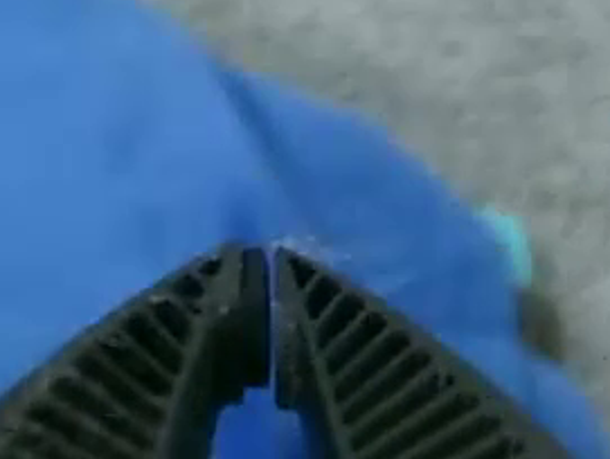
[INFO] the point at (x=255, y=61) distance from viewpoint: 269 millimeters
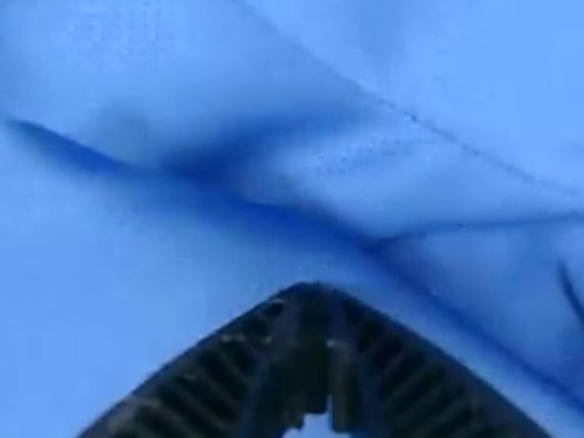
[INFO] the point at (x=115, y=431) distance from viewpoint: 102 millimeters
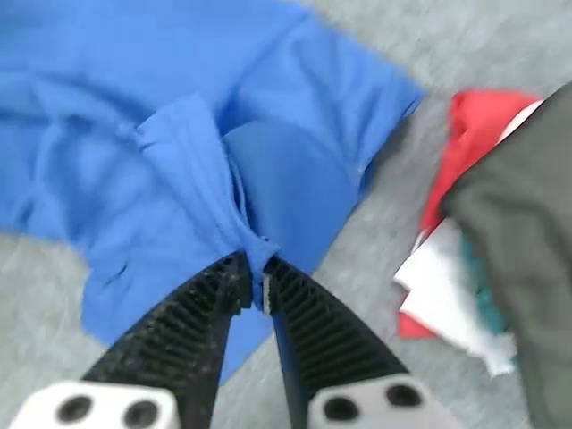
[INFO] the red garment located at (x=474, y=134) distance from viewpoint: 241 millimeters
